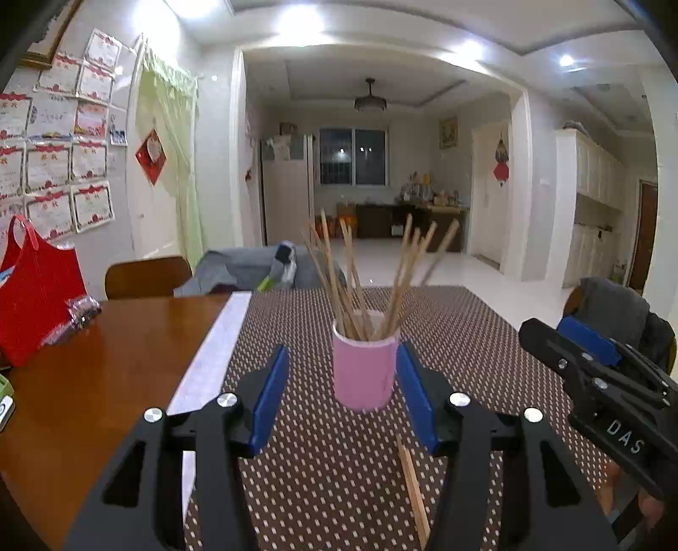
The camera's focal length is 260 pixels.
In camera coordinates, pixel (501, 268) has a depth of 2.87 m.
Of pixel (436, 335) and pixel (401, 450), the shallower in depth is pixel (401, 450).
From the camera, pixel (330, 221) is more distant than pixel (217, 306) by 4.03 m.
